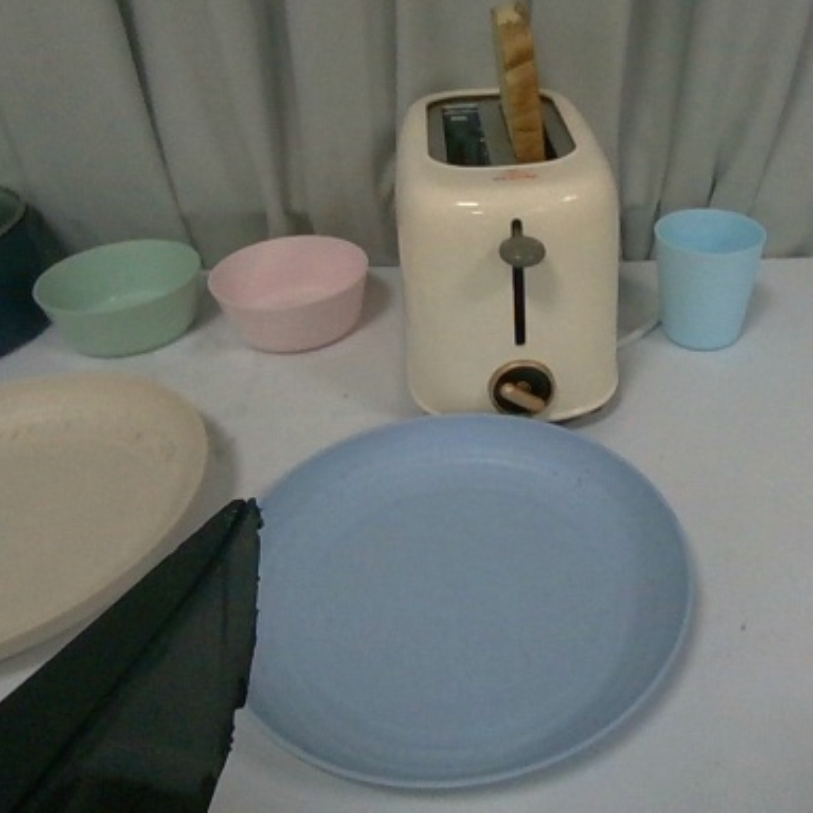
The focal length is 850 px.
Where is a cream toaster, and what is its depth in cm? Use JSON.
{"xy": [507, 242], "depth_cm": 44.9}
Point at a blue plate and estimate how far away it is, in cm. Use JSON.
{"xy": [479, 579], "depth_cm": 42.0}
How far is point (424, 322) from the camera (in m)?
0.490
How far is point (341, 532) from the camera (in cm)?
44.7
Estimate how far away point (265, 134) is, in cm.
63.2
